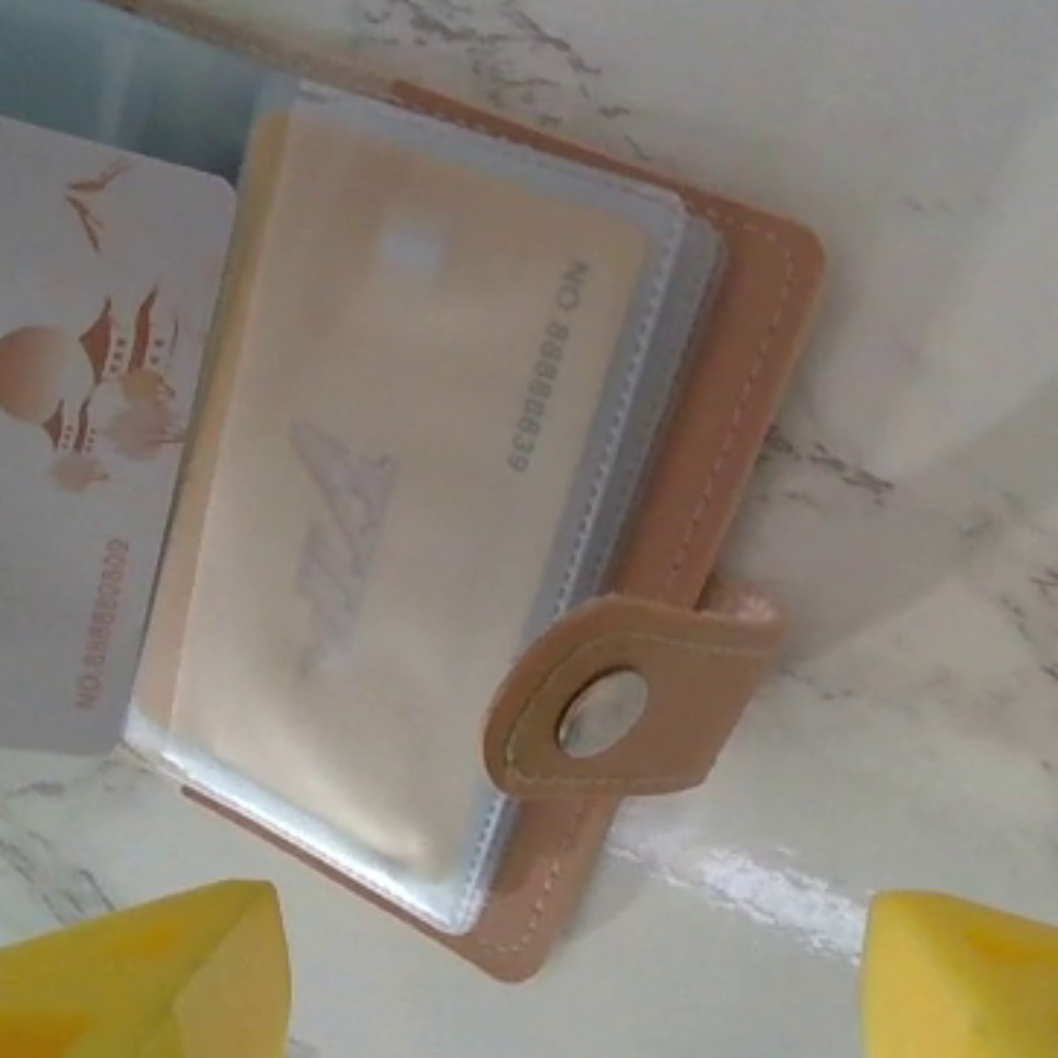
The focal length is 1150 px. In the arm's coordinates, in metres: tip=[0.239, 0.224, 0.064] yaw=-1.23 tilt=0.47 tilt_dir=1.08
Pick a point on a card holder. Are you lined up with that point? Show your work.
Card holder: pixel (631, 668)
Spot straight below the gripper: (691, 788)
Offset right in the picture ≈ -0.002 m
Offset up in the picture ≈ 0.018 m
Picture right, in the arm's axes = (cos(yaw), sin(yaw)) = (cos(-1.23), sin(-1.23)) = (0.334, -0.942)
Picture up, in the arm's axes = (-sin(yaw), cos(yaw)) = (0.942, 0.334)
Move = offset right × picture right + offset up × picture up = -0.002 × (0.334, -0.942) + 0.018 × (0.942, 0.334) = (0.016, 0.008) m
New position = tip + move = (0.239, 0.224) + (0.016, 0.008) = (0.255, 0.232) m
Length of the move = √(0.016² + 0.008²) = 0.018 m
Lined up (within 0.02 m)? 0.018 < 0.02, so yes
